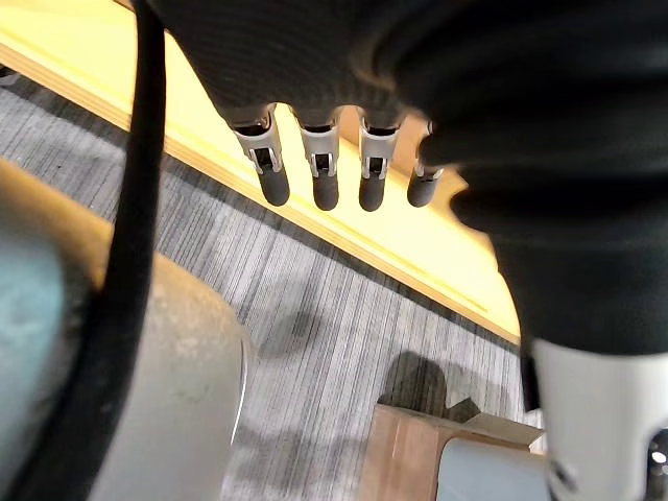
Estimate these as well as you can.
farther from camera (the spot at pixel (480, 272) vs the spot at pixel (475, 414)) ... The spot at pixel (475, 414)
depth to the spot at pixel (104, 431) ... 5.2 cm
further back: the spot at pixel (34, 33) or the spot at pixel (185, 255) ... The spot at pixel (185, 255)
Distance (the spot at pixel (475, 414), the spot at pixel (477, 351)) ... 16.5 cm
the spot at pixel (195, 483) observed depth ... 8.3 cm
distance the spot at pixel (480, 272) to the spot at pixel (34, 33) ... 73.5 cm
